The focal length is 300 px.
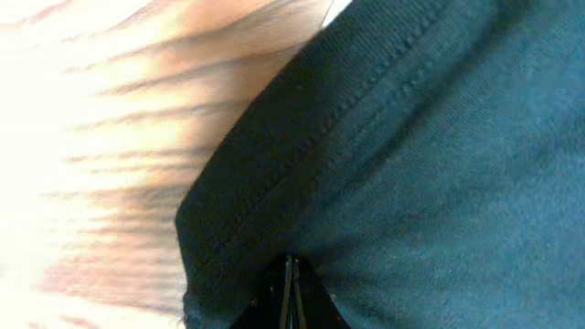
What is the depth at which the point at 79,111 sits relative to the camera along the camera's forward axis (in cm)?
8.9

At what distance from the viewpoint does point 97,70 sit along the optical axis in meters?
0.086

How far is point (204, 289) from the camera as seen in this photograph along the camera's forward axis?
0.326ft

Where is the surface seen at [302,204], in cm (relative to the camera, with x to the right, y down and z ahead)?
(0.3, 1.2, 8.9)

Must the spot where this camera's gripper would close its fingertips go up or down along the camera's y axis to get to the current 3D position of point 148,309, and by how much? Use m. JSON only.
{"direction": "down", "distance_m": 0.018}

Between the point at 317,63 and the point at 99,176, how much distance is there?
77 mm

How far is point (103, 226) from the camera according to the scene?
0.324 feet

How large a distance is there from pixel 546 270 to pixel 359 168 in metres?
0.066

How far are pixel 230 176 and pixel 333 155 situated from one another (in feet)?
0.103

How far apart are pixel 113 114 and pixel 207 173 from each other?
0.033 metres

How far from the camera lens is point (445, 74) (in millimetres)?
78

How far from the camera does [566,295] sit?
9.2 centimetres

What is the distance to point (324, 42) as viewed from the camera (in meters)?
0.080

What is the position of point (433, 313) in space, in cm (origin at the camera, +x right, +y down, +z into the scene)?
(4.7, 5.0, 9.9)

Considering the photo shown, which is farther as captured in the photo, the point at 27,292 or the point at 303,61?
the point at 27,292

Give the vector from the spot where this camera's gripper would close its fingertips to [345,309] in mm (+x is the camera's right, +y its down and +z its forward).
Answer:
(19, 15, 5)

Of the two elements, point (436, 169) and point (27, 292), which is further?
point (27, 292)

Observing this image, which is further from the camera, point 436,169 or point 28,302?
point 28,302

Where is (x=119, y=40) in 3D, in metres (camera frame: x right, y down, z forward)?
(-0.049, -0.035, 0.083)

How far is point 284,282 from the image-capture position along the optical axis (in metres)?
0.075

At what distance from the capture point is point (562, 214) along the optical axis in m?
0.084

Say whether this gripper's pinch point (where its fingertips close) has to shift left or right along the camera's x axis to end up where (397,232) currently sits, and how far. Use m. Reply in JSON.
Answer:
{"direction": "right", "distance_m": 0.032}

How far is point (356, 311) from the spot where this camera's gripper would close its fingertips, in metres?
0.028

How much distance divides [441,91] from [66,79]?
107mm

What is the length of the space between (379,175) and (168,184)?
65mm
